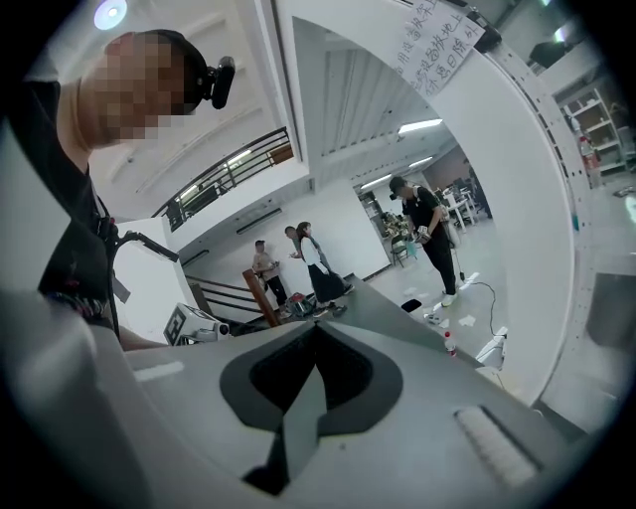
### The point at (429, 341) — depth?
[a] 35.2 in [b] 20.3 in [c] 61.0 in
a

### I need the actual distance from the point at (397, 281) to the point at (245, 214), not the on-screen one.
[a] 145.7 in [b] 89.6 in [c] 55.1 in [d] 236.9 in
a

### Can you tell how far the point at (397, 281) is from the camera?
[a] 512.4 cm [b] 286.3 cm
b

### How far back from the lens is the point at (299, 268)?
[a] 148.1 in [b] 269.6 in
a

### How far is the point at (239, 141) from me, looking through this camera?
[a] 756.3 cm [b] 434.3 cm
b

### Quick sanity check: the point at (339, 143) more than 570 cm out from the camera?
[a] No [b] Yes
a

